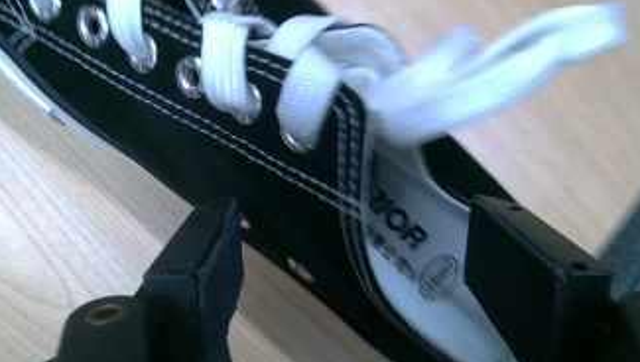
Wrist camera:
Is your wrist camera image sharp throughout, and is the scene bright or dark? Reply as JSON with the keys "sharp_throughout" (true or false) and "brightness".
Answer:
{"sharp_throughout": false, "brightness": "bright"}
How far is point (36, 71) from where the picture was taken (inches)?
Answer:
around 4.7 in
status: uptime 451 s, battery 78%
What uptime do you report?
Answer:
451 s
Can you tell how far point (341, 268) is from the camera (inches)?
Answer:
around 5.0 in
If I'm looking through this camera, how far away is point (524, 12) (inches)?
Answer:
around 7.8 in
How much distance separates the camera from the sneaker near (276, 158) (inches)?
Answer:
around 4.5 in
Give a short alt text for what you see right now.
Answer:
Black canvas shoe with white laces between gripper fingers
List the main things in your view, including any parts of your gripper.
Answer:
shoe, laces, wooden surface, two gripper fingers
